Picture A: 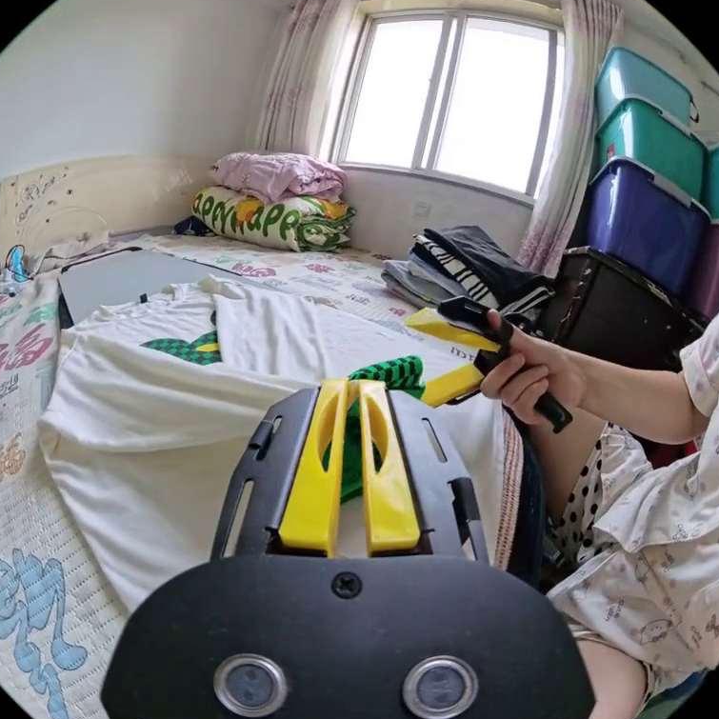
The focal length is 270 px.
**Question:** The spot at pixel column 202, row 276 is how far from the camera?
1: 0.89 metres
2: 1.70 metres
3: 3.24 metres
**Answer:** 1

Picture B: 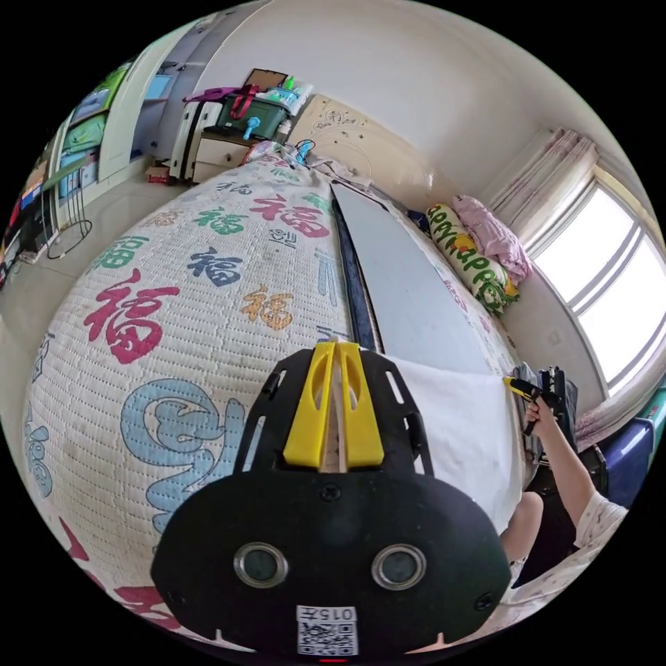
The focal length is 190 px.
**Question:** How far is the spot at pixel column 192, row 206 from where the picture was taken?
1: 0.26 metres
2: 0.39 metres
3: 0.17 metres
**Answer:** 2

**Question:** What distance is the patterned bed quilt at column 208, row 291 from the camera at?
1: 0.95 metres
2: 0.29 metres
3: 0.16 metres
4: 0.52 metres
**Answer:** 2

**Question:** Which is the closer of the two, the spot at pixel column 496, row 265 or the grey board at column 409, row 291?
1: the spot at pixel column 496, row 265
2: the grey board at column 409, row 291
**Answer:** 2

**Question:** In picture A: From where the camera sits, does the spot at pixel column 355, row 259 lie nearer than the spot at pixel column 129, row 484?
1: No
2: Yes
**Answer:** 1

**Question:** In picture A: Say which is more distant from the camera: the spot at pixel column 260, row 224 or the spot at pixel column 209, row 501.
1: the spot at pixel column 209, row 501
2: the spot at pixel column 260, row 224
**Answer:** 2

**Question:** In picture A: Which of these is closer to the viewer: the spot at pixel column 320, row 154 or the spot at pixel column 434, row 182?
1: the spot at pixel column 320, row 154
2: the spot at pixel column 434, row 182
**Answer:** 2

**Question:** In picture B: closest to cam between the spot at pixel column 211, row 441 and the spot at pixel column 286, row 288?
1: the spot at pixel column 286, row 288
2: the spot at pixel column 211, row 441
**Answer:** 2

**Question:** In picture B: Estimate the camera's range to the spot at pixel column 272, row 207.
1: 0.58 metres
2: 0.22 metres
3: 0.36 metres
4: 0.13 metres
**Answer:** 1

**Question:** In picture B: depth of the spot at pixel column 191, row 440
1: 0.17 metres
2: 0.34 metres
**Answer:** 1

